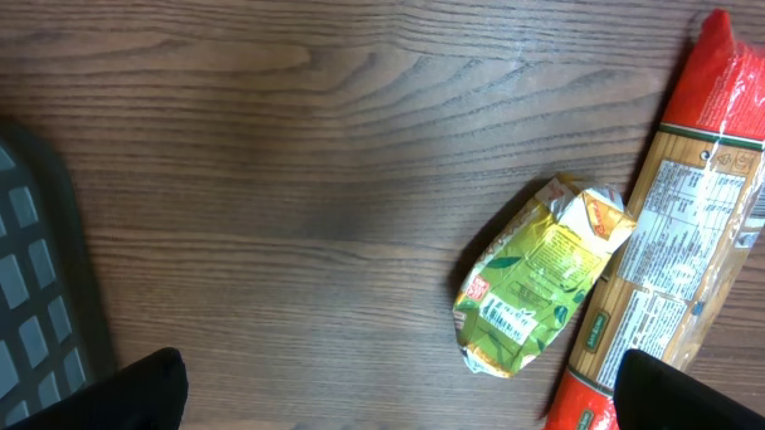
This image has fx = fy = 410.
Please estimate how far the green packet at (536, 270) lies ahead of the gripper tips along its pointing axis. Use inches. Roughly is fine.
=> 5 inches
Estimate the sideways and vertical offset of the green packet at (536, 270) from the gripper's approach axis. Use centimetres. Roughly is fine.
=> Right by 9 centimetres; down by 6 centimetres
